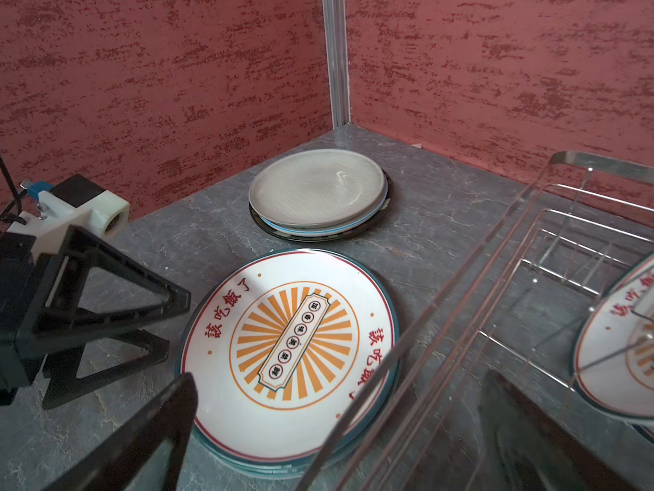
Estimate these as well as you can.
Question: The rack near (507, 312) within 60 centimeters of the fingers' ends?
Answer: yes

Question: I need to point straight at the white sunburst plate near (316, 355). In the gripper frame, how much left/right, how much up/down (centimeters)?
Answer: The gripper should go 1.2 centimeters left and 13.0 centimeters down.

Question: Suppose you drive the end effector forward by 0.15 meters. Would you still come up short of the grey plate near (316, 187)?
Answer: yes

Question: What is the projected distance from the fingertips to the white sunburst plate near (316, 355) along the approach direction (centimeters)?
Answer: I'd say 12.4 centimeters.

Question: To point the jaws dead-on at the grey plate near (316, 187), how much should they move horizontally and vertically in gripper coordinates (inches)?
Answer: Aligning the claw with the grey plate near (316, 187) in the end effector's frame takes 0.8 inches left and 2.7 inches down.

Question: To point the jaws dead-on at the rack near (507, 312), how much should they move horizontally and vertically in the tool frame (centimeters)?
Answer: The alignment correction needed for the rack near (507, 312) in gripper coordinates is 18.3 centimeters right and 12.1 centimeters down.

